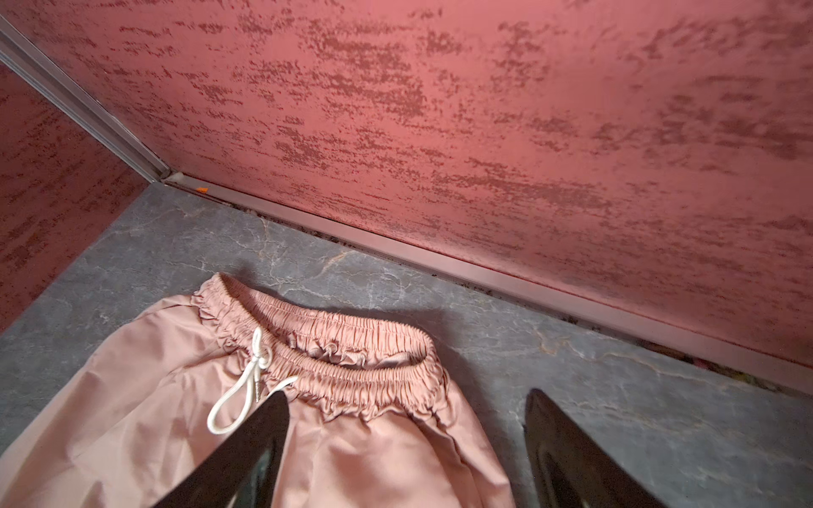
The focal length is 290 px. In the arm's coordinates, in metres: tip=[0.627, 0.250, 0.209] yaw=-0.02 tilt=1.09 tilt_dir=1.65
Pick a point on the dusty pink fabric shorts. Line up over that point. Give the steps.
Dusty pink fabric shorts: pixel (388, 443)
Going straight down, the gripper lands at: (439, 440)
Offset right in the image ≈ -0.042 m
Offset up in the image ≈ -0.002 m
Image right, in the arm's axes = (cos(yaw), sin(yaw)) = (cos(-0.02), sin(-0.02)) = (1.000, -0.020)
Image up, in the arm's axes = (-sin(yaw), cos(yaw)) = (0.020, 1.000)
Move = offset right * image right + offset up * image up = -0.042 * (1.000, -0.020) + (-0.002) * (0.020, 1.000) = (-0.042, -0.001) m
Target = tip + move = (0.627, 0.250) + (-0.042, -0.001) = (0.585, 0.249) m
Distance to move = sqrt((-0.042)^2 + (-0.001)^2) = 0.042 m
Lined up to begin with (within 0.02 m)? 0.042 >= 0.02, so no
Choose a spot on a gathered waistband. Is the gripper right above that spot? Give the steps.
Gathered waistband: pixel (365, 365)
Going straight down, the gripper lands at: (439, 440)
Offset right in the image ≈ -0.070 m
Offset up in the image ≈ 0.062 m
Image right, in the arm's axes = (cos(yaw), sin(yaw)) = (cos(-0.02), sin(-0.02)) = (1.000, -0.020)
Image up, in the arm's axes = (-sin(yaw), cos(yaw)) = (0.020, 1.000)
Move = offset right * image right + offset up * image up = -0.070 * (1.000, -0.020) + 0.062 * (0.020, 1.000) = (-0.069, 0.063) m
Target = tip + move = (0.627, 0.250) + (-0.069, 0.063) = (0.558, 0.313) m
Distance to move = sqrt((-0.069)^2 + 0.063^2) = 0.093 m
Lined up (within 0.02 m)? 0.093 >= 0.02, so no
